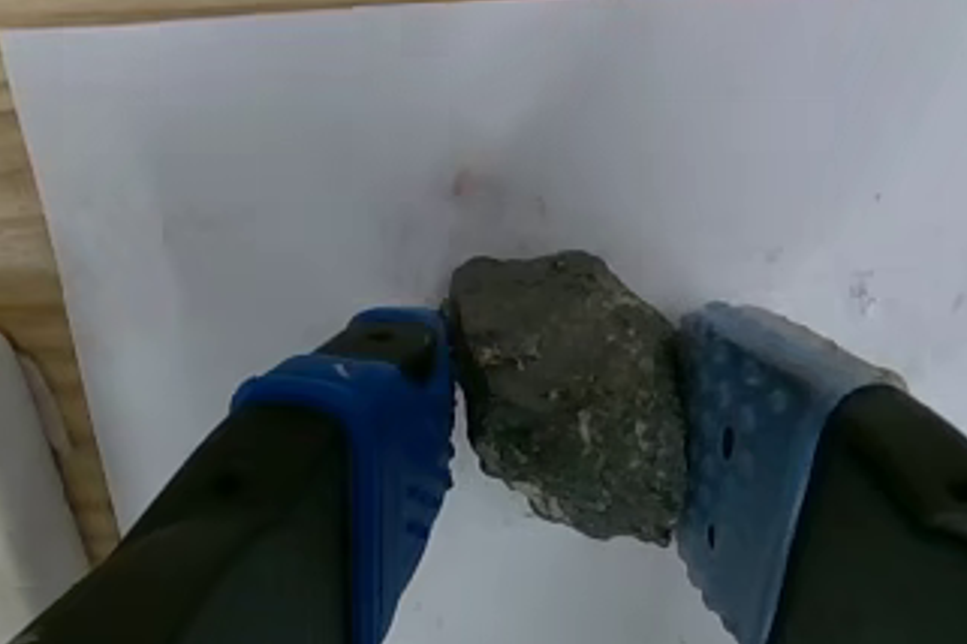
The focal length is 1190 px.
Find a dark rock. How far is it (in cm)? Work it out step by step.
Position in the image: (564, 359)
Opposite edges: (467, 411), (677, 388)
Size in the image = √((677 - 467)² + (411 - 388)²) = 211 px
Physical size ≈ 2.2 cm
Distance = focal length · physical size / size in the image = 1190 · 2.2 / 211 = 12.4 cm
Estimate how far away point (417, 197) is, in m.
0.115
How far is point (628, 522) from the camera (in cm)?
12.8
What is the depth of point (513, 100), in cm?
11.0
